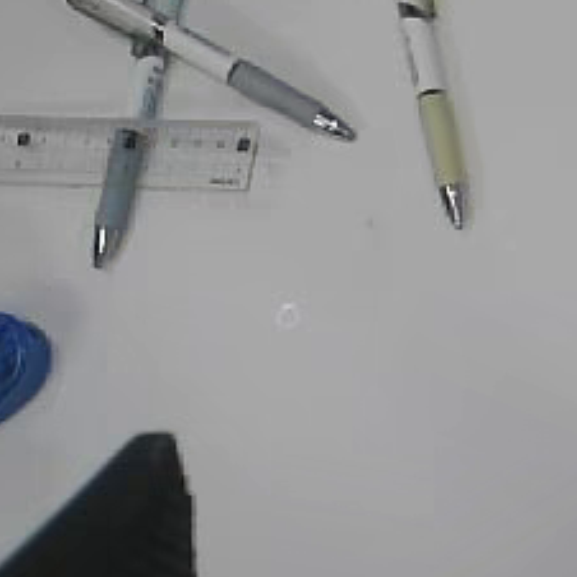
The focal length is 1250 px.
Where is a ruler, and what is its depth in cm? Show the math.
Pixel: (21, 149)
Endpoints: (78, 184), (80, 118)
Size in the image = sqrt((80 - 78)**2 + (184 - 118)**2) = 66 px
True size ~ 2.8 cm
Depth = focal length * true size / size in the image = 1250 * 2.8 / 66 = 53.0 cm
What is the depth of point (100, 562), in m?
0.092
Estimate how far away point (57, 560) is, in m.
0.092
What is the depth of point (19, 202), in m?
0.516
